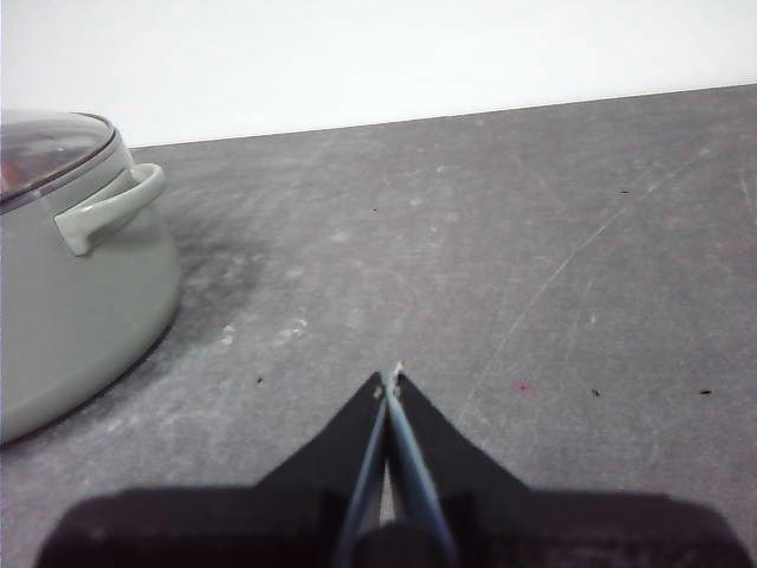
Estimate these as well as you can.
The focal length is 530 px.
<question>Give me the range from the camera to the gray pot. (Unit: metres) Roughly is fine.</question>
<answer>about 0.30 meters</answer>
